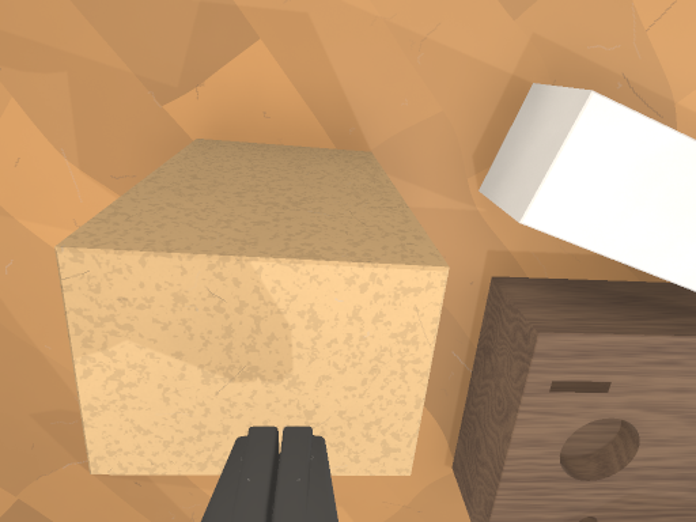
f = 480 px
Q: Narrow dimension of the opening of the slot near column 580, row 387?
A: ~0.7 cm.
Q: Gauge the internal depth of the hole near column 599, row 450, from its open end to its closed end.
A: ~1.6 cm.
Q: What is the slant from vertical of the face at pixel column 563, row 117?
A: ~0 deg.
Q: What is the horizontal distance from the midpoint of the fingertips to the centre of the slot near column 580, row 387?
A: ~15.9 cm.
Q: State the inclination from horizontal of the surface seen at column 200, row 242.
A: ~90 deg.
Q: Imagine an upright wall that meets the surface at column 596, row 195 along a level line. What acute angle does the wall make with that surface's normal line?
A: ~0 deg.
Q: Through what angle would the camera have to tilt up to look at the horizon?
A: ~66 deg.
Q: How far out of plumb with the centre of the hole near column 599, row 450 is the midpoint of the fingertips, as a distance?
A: ~19.9 cm.
